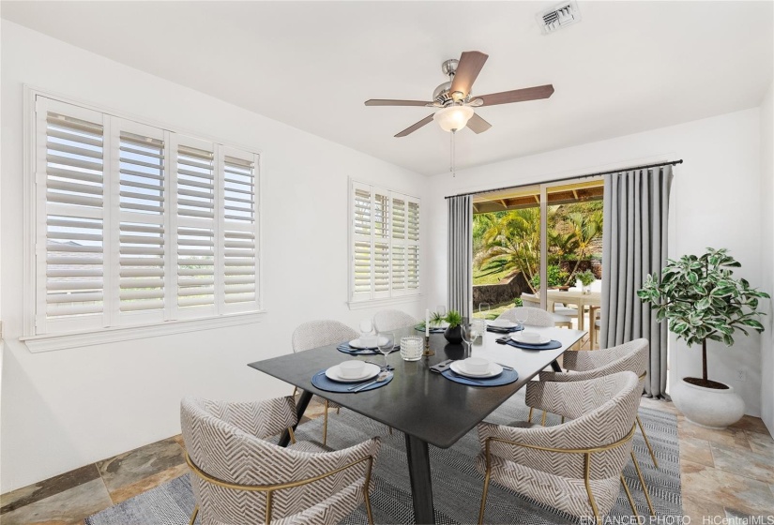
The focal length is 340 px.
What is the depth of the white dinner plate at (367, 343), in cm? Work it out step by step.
Endpoints: (348, 344), (390, 341)
Physical size ≈ 25.5 cm
Apparent size = sqrt((390 - 348)^2 + (344 - 341)^2) = 42 px
Depth = focal length * physical size / apparent size = 340 * 25.5 / 42 = 206.4 cm
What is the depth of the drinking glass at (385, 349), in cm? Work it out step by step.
Endpoints: (385, 332), (387, 370)
Physical size ≈ 18.9 cm
Apparent size = sqrt((387 - 385)^2 + (370 - 332)^2) = 38 px
Depth = focal length * physical size / apparent size = 340 * 18.9 / 38 = 169.1 cm
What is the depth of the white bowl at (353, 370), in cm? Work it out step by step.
Endpoints: (338, 369), (365, 369)
Physical size ≈ 12.2 cm
Apparent size = 365 - 338 = 27 px
Depth = focal length * physical size / apparent size = 340 * 12.2 / 27 = 153.6 cm
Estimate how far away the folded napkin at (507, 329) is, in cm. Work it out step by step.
Endpoints: (486, 326), (523, 329)
Physical size ≈ 28.8 cm
Apparent size = sqrt((523 - 486)^2 + (329 - 326)^2) = 37 px
Depth = focal length * physical size / apparent size = 340 * 28.8 / 37 = 264.6 cm
